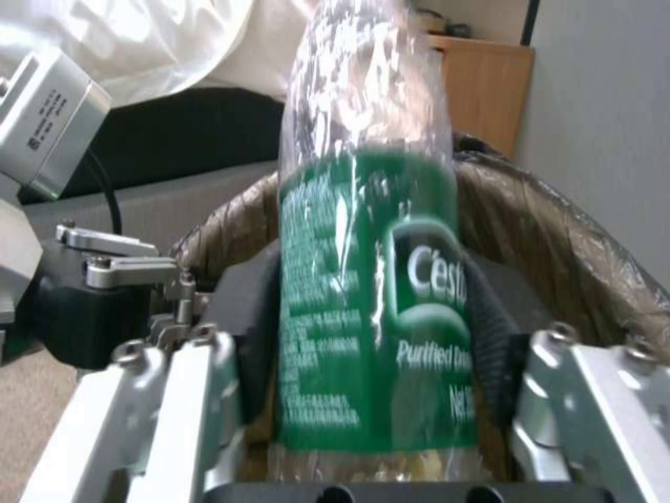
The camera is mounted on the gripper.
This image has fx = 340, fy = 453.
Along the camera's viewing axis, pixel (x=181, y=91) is 0.684 m out.
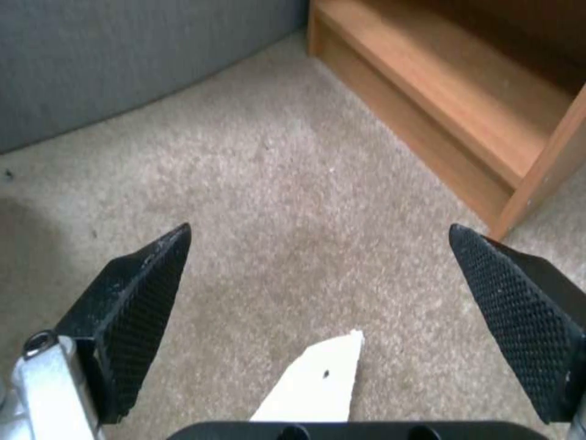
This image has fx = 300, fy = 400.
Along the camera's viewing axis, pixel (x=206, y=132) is 0.413 m out.
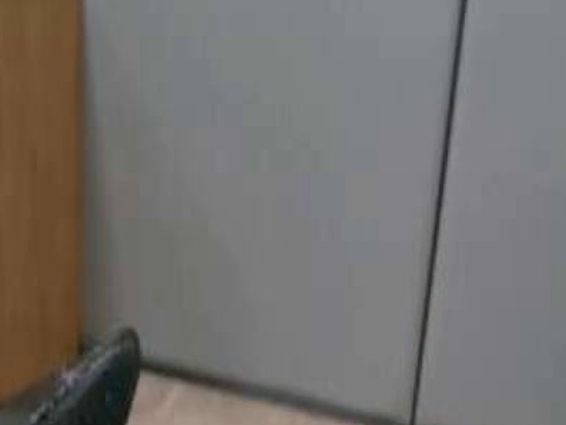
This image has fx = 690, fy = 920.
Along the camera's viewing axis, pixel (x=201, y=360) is 1.130 m out.
